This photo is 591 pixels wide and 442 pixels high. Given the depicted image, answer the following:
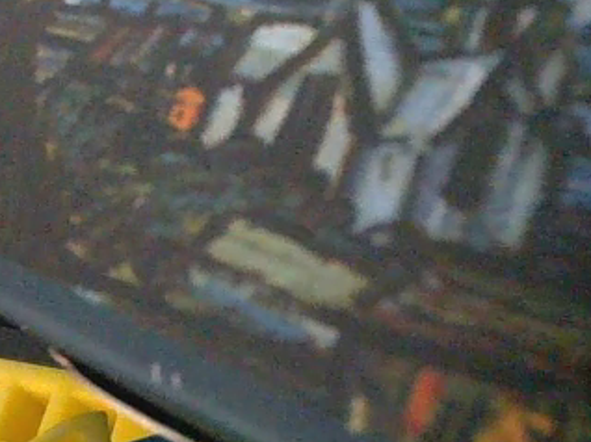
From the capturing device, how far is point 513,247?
5.6 centimetres

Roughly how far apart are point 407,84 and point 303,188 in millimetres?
12

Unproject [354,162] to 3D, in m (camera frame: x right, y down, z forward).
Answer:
(0.005, -0.005, 0.061)

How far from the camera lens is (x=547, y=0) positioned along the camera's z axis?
0.197ft

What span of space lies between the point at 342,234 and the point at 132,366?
0.072 ft

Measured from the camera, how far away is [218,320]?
0.06 meters

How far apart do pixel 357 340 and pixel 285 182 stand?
0.01 metres

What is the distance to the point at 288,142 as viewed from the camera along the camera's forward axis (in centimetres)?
6.3

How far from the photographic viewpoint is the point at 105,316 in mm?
65

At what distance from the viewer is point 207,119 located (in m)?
0.07

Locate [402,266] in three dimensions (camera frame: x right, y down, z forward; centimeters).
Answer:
(0.8, 0.3, 5.8)

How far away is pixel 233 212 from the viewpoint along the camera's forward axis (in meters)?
0.06

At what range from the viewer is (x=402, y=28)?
0.06m

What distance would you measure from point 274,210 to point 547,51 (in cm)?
2.6

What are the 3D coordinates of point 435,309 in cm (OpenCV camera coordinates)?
(1.1, 0.7, 5.6)

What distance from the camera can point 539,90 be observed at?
58mm

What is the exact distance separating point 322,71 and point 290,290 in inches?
0.77

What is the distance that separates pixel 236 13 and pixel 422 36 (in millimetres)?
18
